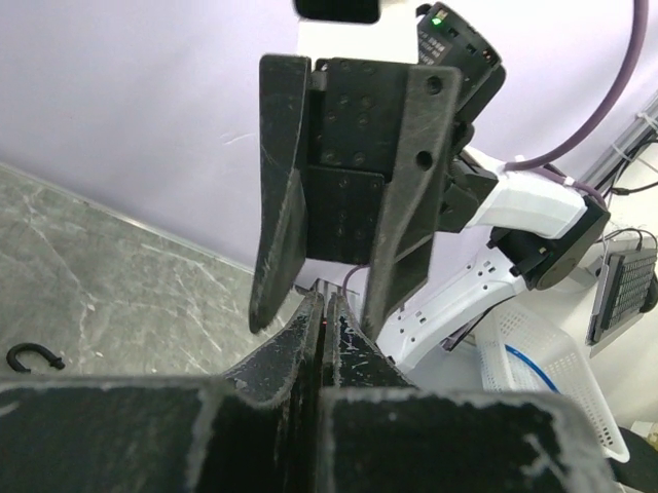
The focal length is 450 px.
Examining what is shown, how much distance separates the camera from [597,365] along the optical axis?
4.335ft

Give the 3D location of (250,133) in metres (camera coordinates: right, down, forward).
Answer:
(-0.125, -0.182, 0.717)

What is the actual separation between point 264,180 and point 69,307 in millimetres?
510

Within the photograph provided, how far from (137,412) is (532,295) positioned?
3.587ft

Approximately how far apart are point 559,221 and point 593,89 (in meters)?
0.334

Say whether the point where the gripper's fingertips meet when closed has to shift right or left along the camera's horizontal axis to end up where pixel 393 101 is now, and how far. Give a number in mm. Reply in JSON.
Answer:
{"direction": "right", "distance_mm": 29}

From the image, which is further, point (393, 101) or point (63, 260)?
point (63, 260)

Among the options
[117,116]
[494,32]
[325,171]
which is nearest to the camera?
[325,171]

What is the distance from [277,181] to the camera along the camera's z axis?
0.186 metres

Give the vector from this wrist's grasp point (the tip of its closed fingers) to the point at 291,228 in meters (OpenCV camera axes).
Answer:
(-0.015, -0.026, 0.036)

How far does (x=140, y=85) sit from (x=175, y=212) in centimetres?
22.0

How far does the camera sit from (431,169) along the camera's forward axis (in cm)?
18.5

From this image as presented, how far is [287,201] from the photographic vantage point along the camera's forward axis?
18.2 centimetres

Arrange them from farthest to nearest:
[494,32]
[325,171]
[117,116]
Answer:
[117,116] → [494,32] → [325,171]

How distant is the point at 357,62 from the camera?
0.200m

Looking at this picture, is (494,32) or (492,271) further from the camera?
(494,32)

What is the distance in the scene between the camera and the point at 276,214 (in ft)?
0.587

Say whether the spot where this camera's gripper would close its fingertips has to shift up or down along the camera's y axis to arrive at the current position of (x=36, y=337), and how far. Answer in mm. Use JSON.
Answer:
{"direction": "down", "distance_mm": 89}

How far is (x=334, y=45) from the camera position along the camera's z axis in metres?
0.209

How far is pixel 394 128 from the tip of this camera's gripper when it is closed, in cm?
9.4

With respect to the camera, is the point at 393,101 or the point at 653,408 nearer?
the point at 393,101

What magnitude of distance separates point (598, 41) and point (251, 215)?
1.991 ft

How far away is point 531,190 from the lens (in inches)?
16.24

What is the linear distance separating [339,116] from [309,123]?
0.58 inches

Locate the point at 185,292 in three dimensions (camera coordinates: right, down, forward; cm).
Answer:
(-22.1, 7.1, 69.4)

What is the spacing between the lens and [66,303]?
582 millimetres

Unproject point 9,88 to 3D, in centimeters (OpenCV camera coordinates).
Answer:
(-48.7, -24.1, 69.2)
